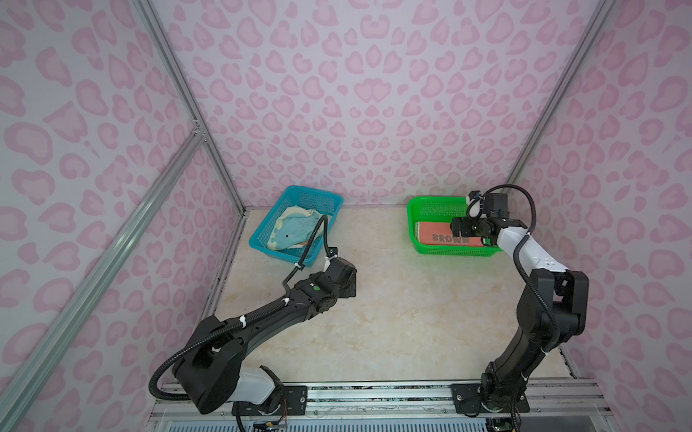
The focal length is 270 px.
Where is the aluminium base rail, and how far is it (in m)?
(583, 404), 0.739 m
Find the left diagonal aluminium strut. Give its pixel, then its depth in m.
(111, 262), 0.581 m
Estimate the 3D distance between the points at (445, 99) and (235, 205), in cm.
95.7
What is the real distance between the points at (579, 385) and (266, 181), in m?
1.283
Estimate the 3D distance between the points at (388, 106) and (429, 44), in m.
0.210
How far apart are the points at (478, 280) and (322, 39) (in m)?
0.945
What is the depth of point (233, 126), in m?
0.973
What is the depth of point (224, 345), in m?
0.424
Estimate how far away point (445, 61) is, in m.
0.824
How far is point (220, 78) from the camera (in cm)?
84.9
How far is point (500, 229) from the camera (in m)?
0.667
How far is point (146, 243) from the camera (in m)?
0.734
